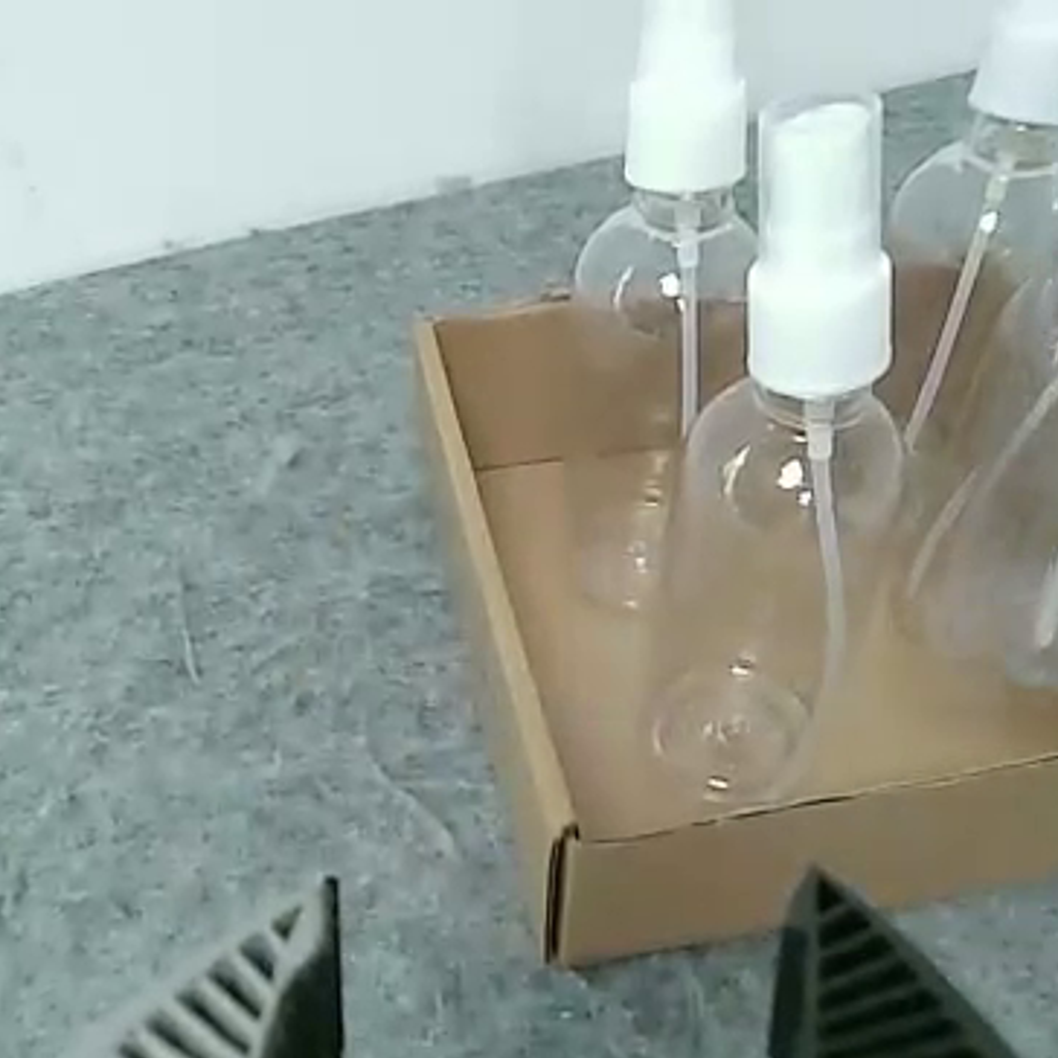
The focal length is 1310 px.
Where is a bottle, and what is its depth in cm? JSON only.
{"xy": [789, 481], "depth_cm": 23.0}
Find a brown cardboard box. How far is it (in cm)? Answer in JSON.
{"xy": [949, 792], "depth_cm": 24.2}
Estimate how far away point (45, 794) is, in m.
0.303
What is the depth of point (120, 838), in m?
0.294
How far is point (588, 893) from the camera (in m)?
0.244
